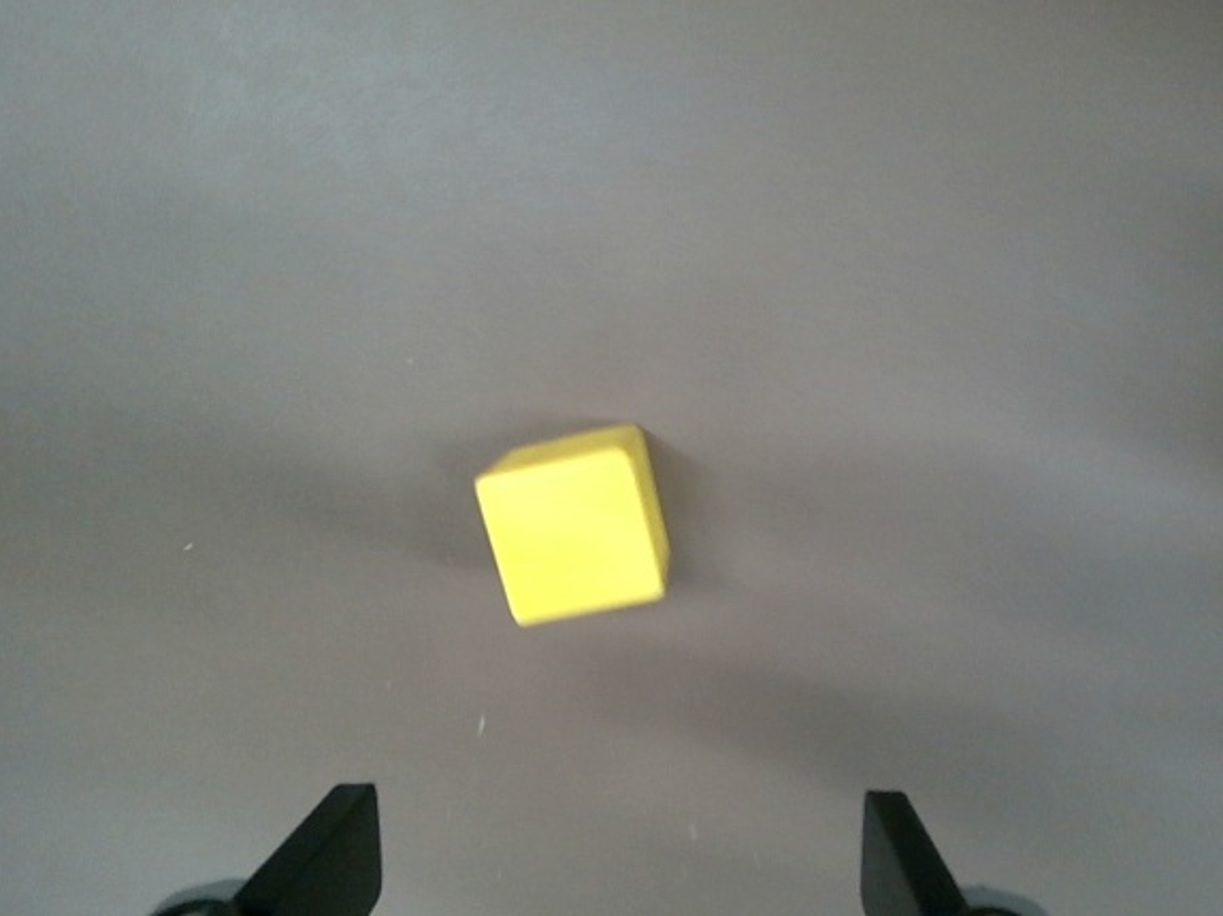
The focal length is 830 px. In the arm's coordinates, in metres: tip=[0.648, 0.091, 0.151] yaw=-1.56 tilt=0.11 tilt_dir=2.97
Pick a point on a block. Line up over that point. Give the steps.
Block: pixel (576, 525)
Spot straight below the gripper: (657, 578)
Gap right in the picture ≈ -0.023 m
Gap up in the picture ≈ 0.033 m
Picture right, in the arm's axes = (cos(yaw), sin(yaw)) = (cos(-1.56), sin(-1.56)) = (0.011, -1.000)
Picture up, in the arm's axes = (-sin(yaw), cos(yaw)) = (1.000, 0.011)
Move = gap right * picture right + gap up * picture up = -0.023 * (0.011, -1.000) + 0.033 * (1.000, 0.011) = (0.033, 0.023) m
Goal = tip + move = (0.648, 0.091) + (0.033, 0.023) = (0.681, 0.114) m
Length of the move = sqrt(0.033^2 + 0.023^2) = 0.040 m
Already lined up (within 0.02 m)? 0.040 >= 0.02, so no
